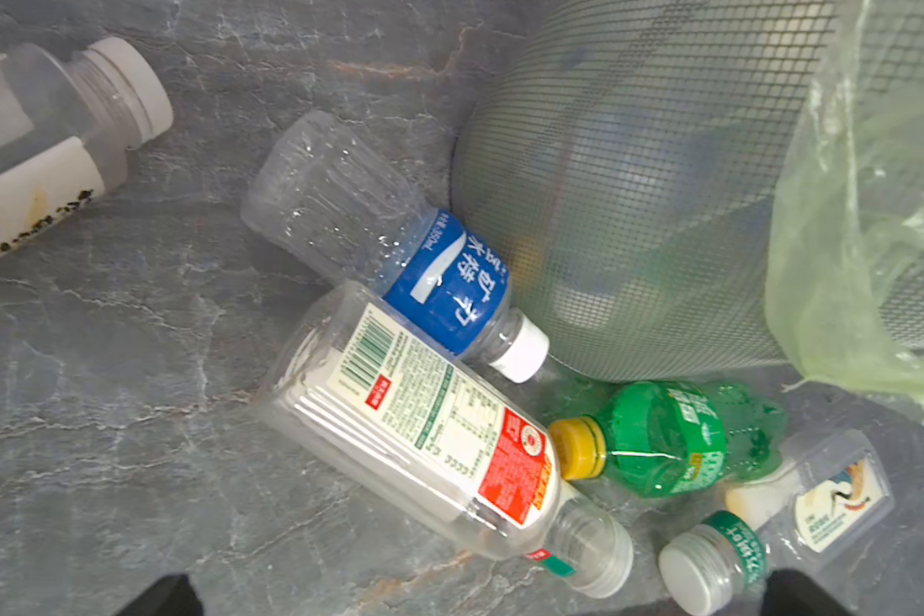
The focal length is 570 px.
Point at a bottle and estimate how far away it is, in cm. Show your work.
Position in the image: (333, 204)
Opposite edges: (269, 156), (548, 347)
Span in the image = sqrt((548 - 269)^2 + (347 - 156)^2) = 338 px
Physical span ≈ 16.3 cm
Depth = focal length * physical span / span in the image = 570 * 16.3 / 338 = 27.5 cm
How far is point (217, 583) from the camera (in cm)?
24.3
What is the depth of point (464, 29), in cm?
39.1
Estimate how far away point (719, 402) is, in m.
0.342
